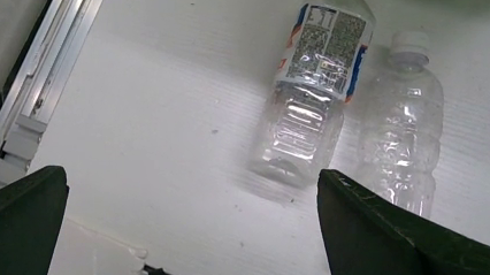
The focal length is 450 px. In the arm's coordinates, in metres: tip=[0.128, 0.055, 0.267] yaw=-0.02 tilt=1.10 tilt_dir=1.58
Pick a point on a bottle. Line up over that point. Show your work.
Bottle: at (330, 37)
Spot straight below the gripper: (217, 207)
Error right in the picture ≈ 0.092 m
Error up in the picture ≈ 0.131 m
Picture right, in the arm's axes = (cos(yaw), sin(yaw)) = (cos(-0.02), sin(-0.02)) = (1.000, -0.020)
Picture up, in the arm's axes = (-sin(yaw), cos(yaw)) = (0.020, 1.000)
Move = error right × picture right + error up × picture up = 0.092 × (1.000, -0.020) + 0.131 × (0.020, 1.000) = (0.095, 0.129) m
New position = tip + move = (0.128, 0.055) + (0.095, 0.129) = (0.223, 0.184) m
Distance to move = √(0.095² + 0.129²) = 0.160 m
Lined up to begin with (within 0.02 m)? 0.160 ≥ 0.02, so no
